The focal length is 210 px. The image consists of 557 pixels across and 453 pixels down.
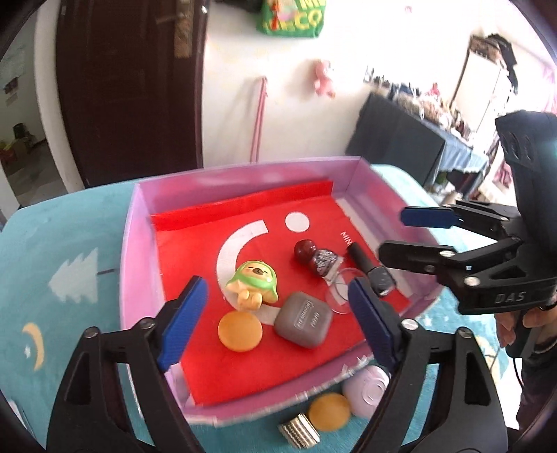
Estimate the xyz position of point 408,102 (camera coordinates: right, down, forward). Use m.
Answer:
(0.847, -0.772, 1.034)

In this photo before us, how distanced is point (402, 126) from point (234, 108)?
99.2 cm

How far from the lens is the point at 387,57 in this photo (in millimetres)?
1010

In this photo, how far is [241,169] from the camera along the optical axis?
24.0 cm

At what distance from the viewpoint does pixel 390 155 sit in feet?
3.850

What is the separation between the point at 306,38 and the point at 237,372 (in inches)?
52.53

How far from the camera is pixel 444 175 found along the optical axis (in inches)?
64.32

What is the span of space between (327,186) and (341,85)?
1.202 m

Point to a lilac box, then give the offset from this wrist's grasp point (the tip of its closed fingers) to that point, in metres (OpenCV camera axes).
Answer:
[139,261], offset (-0.124, 0.001, 0.033)

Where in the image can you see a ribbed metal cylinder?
(299, 430)

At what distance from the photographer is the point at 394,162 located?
3.789ft

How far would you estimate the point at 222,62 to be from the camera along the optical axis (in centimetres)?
83.6

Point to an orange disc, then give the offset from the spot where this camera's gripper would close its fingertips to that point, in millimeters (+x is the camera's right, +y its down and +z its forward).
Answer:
(240,331), offset (-30, 57, 31)

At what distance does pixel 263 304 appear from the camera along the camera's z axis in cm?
20.0

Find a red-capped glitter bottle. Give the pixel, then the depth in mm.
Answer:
(315, 258), 222 mm

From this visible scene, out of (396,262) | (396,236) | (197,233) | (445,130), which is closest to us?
(396,262)

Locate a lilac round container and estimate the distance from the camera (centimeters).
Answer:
[365, 390], 13.0 centimeters

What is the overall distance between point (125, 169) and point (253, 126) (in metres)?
0.769

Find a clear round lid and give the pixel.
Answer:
(339, 296)

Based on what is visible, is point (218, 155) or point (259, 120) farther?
point (218, 155)

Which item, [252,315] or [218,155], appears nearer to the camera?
[252,315]

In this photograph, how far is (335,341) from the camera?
0.181 m

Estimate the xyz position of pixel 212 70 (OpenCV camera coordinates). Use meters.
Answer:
(-0.324, -0.766, 0.851)
